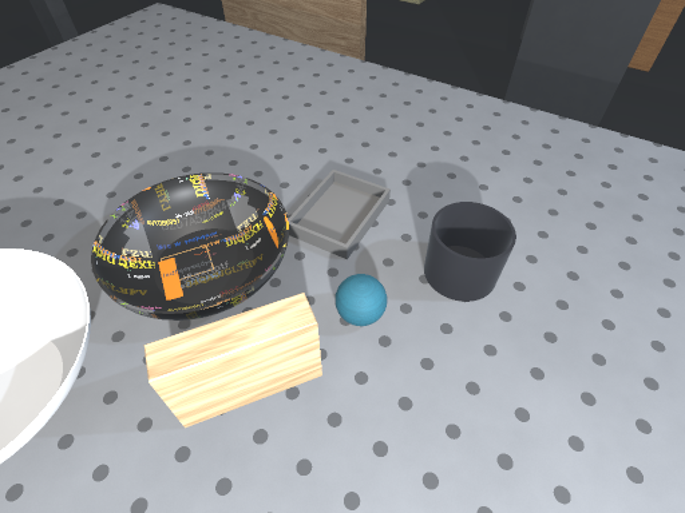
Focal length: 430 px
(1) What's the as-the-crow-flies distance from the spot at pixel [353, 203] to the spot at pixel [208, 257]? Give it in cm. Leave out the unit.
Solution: 14.6
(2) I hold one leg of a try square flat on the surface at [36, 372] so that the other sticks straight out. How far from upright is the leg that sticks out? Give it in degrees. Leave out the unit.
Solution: 0
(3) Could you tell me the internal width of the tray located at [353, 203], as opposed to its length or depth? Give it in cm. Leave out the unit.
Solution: 5.8
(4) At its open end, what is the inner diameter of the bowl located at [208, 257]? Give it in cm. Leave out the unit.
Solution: 14.9
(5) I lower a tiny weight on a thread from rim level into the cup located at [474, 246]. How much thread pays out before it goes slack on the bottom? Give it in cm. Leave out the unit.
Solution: 5.0
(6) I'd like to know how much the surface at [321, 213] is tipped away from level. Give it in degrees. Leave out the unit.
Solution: 0
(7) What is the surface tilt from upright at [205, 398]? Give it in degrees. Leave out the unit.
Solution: 0
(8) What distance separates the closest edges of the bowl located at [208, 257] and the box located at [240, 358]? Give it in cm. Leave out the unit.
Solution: 3.4
